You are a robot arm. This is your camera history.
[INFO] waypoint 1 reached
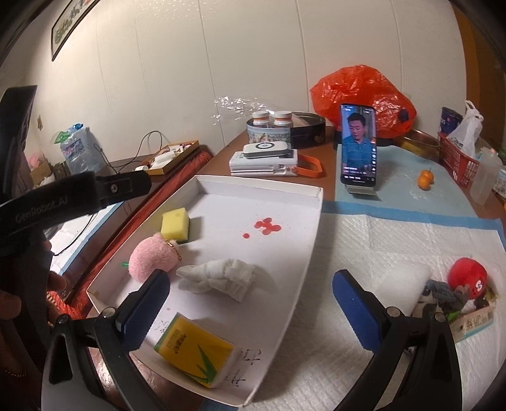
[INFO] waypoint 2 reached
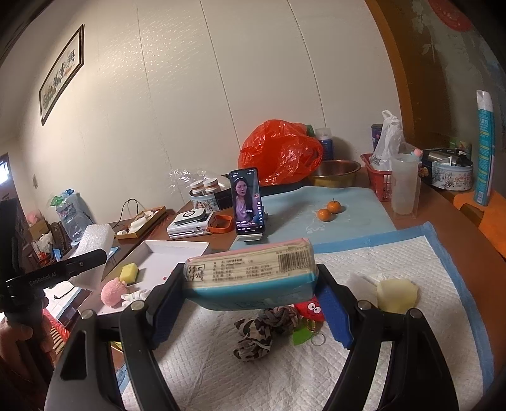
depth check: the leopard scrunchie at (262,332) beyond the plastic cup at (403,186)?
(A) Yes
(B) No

B

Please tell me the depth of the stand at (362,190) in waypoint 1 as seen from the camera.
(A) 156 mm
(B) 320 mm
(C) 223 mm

B

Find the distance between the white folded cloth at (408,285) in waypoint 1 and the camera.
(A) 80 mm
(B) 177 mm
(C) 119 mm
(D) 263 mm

B

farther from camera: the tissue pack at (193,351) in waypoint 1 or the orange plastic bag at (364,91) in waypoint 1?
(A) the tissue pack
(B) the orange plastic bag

B

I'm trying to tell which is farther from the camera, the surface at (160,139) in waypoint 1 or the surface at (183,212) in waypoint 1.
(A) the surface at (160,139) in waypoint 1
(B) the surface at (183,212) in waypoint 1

A

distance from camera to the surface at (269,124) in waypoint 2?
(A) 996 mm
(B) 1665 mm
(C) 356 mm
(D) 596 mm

D

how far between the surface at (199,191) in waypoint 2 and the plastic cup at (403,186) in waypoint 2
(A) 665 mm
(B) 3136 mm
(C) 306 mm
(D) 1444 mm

A

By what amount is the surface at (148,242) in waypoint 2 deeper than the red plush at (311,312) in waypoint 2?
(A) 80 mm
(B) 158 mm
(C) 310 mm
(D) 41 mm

C

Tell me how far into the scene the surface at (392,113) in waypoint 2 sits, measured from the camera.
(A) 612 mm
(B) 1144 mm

A

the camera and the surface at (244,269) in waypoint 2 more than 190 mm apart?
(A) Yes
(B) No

B

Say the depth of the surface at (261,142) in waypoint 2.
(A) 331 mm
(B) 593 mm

B

